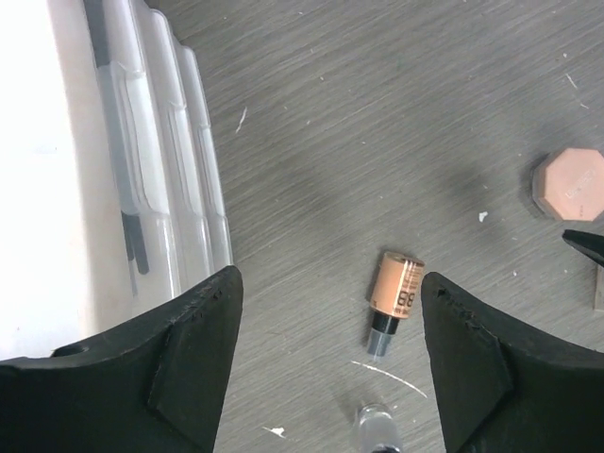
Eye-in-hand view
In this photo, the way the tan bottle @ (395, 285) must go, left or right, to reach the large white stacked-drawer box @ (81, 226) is left.
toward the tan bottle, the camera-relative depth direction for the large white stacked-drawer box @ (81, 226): farther
